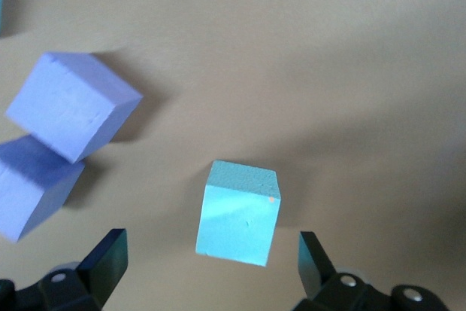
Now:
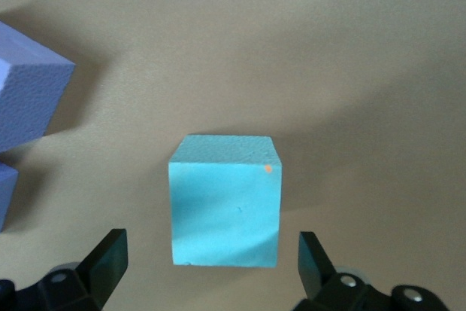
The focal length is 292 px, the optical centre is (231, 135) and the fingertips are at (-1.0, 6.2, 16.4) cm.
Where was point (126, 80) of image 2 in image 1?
[178, 112]
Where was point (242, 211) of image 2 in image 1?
[249, 225]
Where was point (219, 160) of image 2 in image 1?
[239, 188]
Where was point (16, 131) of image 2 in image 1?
[97, 143]
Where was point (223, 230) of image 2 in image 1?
[234, 236]
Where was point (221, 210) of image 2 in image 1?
[234, 222]
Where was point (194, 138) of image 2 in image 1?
[220, 164]
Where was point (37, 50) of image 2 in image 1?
[121, 86]
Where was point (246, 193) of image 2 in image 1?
[253, 214]
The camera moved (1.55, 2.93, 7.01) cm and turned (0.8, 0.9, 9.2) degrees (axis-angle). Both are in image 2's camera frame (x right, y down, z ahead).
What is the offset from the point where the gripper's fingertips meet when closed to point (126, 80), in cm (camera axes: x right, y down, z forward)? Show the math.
In image 1: (178, 112)
Lens distortion: small
Without the rotation = (178, 112) rotated by (-0.8, -0.9, -9.2) degrees = (171, 125)
Parallax in x = 171 - 126 = 45 px
Pixels from centre = 171 - 231 = -60 px
Depth = (focal length · move right - pixels from centre · move ahead) / parallax = (292 · 1.55 - (-60) · 7.01) / 45 = (452.6 - (-420.6)) / 45 = 873.2 / 45 = 19.4 cm
Right of the camera = (x - centre x) · depth / focal length = (126 - 231) · 19.4 / 292 = -7.0 cm
Down from the camera = (y - centre y) · depth / focal length = (80 - 135) · 19.4 / 292 = -3.7 cm
From the fingertips = (right, down, depth) - fingertips = (-7.0, -3.7, 19.4) - (-1.0, 6.2, 16.4) = (-6.0, -9.9, 3.0) cm
Would closing now pinch that exact spot? no
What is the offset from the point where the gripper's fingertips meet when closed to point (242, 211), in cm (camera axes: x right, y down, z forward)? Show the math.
In image 1: (249, 225)
Lens distortion: small
Without the rotation = (249, 225) rotated by (-0.8, -0.9, -9.2) degrees = (259, 226)
Parallax in x = 259 - 242 = 17 px
Pixels from centre = 259 - 231 = 28 px
Depth = (focal length · move right - pixels from centre · move ahead) / parallax = (292 · 1.55 - 28 · 7.01) / 17 = (452.6 - 196.28) / 17 = 256.32 / 17 = 15.1 cm
Right of the camera = (x - centre x) · depth / focal length = (242 - 231) · 15.1 / 292 = 0.6 cm
Down from the camera = (y - centre y) · depth / focal length = (211 - 135) · 15.1 / 292 = 3.9 cm
From the fingertips = (right, down, depth) - fingertips = (0.6, 3.9, 15.1) - (-1.0, 6.2, 16.4) = (1.6, -2.3, -1.3) cm
Would closing now pinch that exact spot? no
